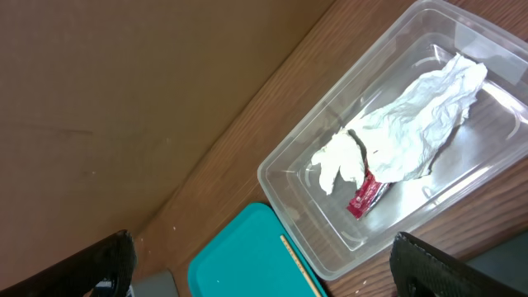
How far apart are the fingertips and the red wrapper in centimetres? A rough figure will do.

~32 cm

